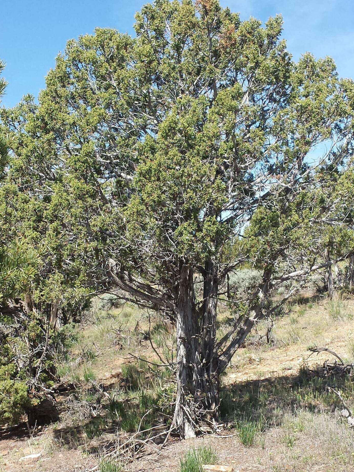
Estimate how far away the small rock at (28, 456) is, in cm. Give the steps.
Endpoints: (19, 458), (41, 455)
Real span ≈ 38.2 cm
Apparent span = √((41 - 19)² + (458 - 455)²) = 22 px
Focal length ≈ 430 px
Distance from the camera = focal length × real span / apparent span = 430 × 38.2 / 22 = 746.6 cm
